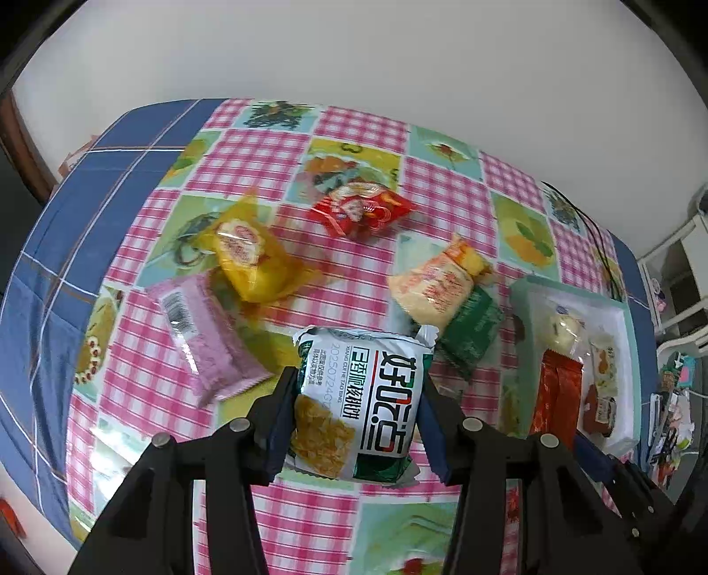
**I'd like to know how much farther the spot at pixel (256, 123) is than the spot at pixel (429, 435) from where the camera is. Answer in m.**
0.221 m

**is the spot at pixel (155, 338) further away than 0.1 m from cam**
yes

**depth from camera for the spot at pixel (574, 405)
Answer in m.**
0.141 m

